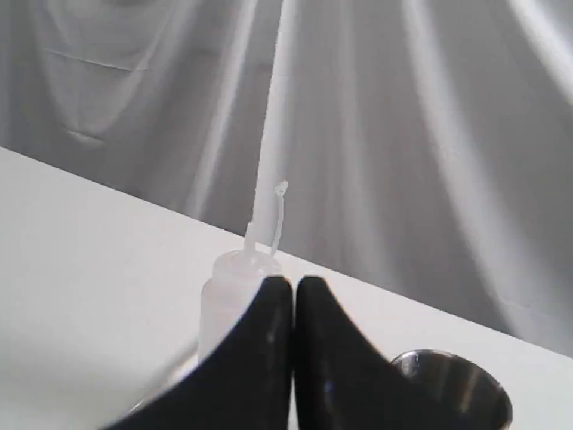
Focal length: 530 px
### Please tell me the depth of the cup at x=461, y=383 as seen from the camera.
41.3 centimeters

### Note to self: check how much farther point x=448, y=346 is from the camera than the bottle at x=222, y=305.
26.6 centimeters

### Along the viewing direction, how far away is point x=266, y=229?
105.6 centimeters

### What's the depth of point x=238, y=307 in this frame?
38.8 centimeters

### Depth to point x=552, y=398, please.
59.7 centimeters

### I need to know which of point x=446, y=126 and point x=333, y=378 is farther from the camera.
point x=446, y=126

